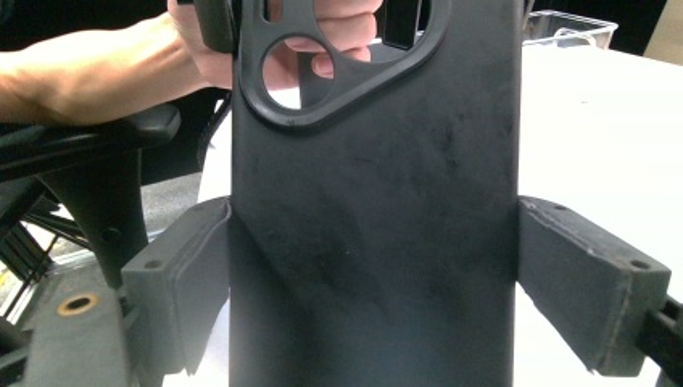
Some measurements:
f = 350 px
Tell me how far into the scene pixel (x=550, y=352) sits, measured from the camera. Around 161 millimetres.
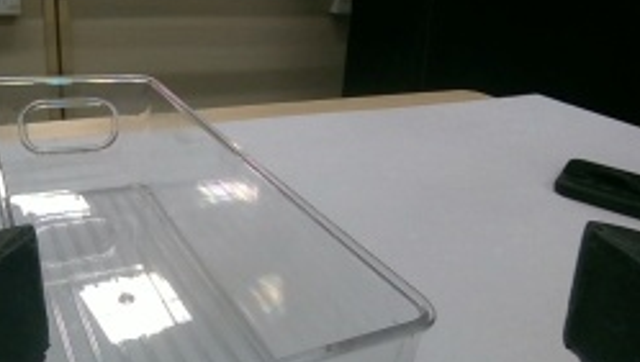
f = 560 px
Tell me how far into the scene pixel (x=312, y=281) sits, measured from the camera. Around 200 millimetres.
